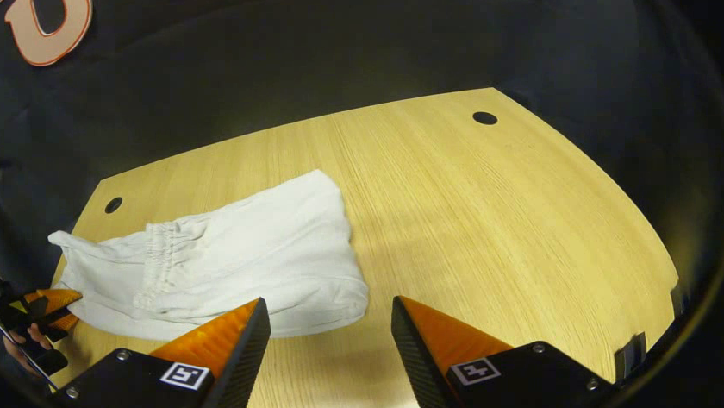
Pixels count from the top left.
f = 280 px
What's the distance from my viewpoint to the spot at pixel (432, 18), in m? 0.42
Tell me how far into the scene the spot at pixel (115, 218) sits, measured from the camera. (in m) 0.43
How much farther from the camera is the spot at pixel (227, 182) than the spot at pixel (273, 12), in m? 0.15
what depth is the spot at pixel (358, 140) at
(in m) 0.53
